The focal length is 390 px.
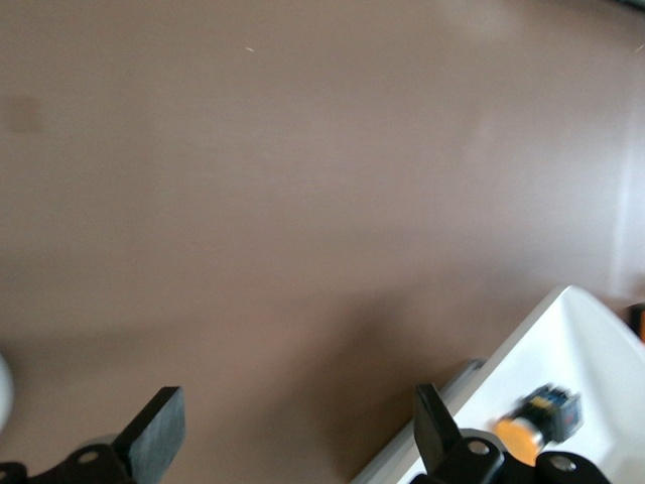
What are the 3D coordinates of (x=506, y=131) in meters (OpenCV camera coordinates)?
(0.283, -0.180, 0.609)

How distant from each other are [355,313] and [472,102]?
1.146 ft

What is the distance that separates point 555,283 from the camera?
72.1cm

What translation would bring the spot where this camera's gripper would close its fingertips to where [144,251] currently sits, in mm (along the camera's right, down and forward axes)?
(-169, -57, 222)

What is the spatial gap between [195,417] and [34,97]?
34.8 cm

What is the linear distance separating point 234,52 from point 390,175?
0.782 ft

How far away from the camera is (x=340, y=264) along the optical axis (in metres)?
0.495

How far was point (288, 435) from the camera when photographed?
1.604ft

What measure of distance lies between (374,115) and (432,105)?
0.099 meters

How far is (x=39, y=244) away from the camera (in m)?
0.345

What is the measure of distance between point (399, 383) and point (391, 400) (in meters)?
0.027

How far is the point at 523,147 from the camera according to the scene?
0.633 m

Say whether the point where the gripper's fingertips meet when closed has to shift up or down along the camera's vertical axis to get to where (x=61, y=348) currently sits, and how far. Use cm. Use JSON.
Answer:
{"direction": "down", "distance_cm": 3.3}

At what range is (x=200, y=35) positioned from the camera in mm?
386

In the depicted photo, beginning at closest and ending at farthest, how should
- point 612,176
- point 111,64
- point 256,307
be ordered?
point 111,64
point 256,307
point 612,176

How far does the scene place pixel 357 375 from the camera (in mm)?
529

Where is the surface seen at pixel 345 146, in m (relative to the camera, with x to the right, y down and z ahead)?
(0.024, -0.122, 0.478)

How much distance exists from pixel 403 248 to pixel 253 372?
255 mm

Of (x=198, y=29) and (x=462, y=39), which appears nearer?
(x=198, y=29)

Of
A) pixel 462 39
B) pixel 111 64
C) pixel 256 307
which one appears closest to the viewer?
pixel 111 64

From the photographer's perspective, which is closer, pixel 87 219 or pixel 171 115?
pixel 87 219

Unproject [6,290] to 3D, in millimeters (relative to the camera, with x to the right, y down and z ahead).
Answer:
(-278, 39, 338)

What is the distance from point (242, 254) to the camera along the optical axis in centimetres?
43.4

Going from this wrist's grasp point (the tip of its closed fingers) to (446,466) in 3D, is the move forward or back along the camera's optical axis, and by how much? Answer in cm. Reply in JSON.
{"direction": "back", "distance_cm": 6.7}

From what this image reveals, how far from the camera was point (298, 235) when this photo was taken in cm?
46.3

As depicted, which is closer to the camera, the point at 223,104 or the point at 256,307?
the point at 223,104

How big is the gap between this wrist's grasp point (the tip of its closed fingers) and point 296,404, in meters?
0.354
